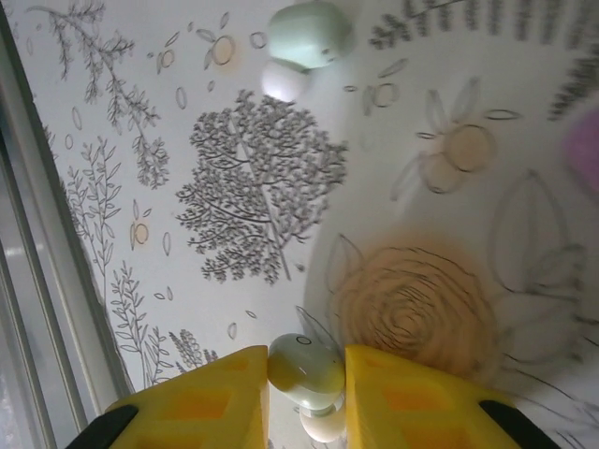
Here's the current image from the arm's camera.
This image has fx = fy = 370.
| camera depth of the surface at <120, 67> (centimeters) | 14.3 |
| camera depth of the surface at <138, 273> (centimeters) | 13.9 |
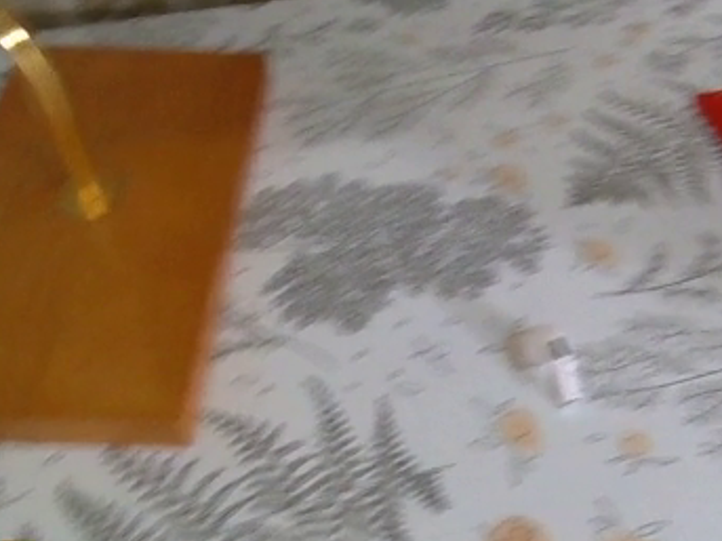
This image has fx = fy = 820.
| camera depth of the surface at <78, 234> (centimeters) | 33.9 |
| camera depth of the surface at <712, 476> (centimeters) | 27.3 |
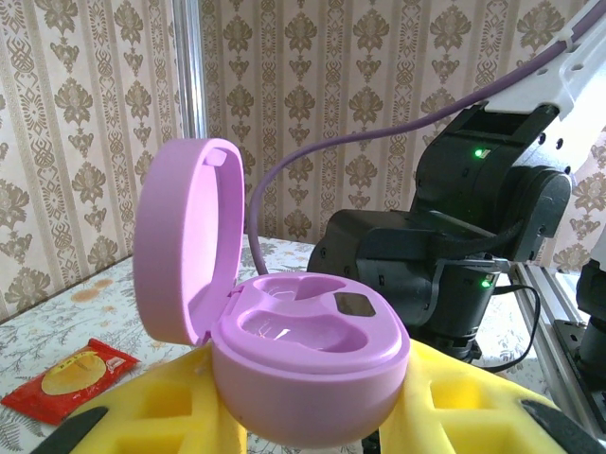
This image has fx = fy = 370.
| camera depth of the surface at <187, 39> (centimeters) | 78.3 |
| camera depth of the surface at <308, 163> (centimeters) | 81.5 |
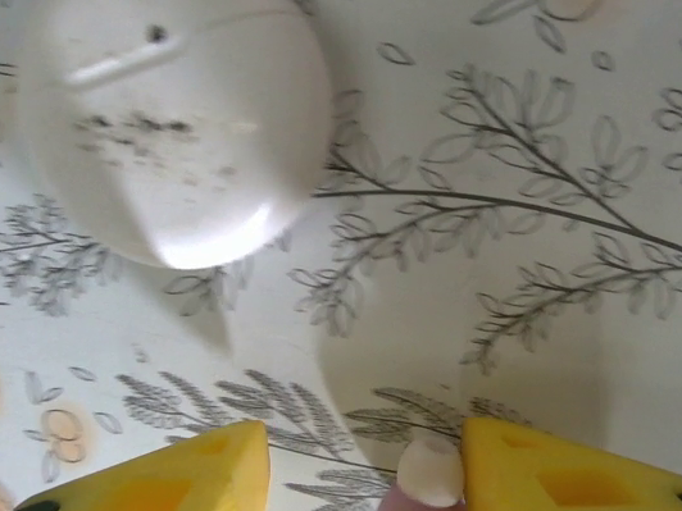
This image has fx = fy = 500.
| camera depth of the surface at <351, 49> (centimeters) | 8.3 |
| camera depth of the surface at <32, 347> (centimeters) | 11.0 |
